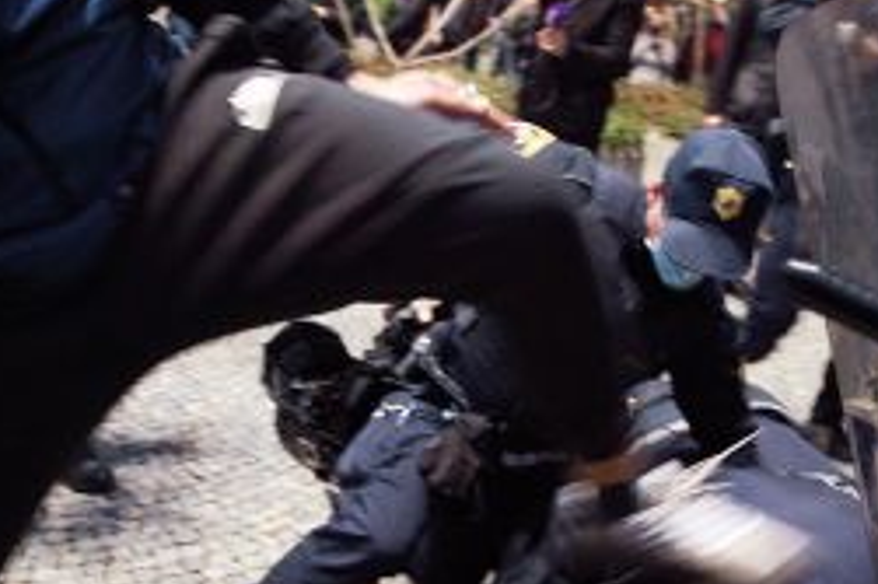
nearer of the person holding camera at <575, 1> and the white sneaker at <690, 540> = the white sneaker
